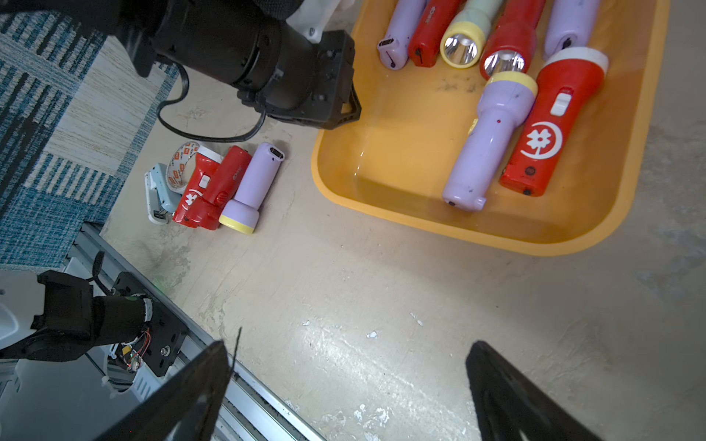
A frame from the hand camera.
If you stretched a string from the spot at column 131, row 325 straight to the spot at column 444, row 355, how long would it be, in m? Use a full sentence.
The distance of the spot at column 131, row 325 from the spot at column 444, row 355 is about 0.430 m.

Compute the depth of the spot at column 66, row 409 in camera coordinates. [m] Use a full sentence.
From the viewpoint of this photo, the spot at column 66, row 409 is 0.419 m away.

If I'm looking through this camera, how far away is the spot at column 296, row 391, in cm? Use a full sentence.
Relative to the camera, the spot at column 296, row 391 sits at a depth of 28.2 cm.

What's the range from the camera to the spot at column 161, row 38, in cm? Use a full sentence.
The estimated depth of the spot at column 161, row 38 from the camera is 13.6 cm.

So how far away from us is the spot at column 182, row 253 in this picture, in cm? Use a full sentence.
The camera sees the spot at column 182, row 253 at a depth of 40.9 cm.

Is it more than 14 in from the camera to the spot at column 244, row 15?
no

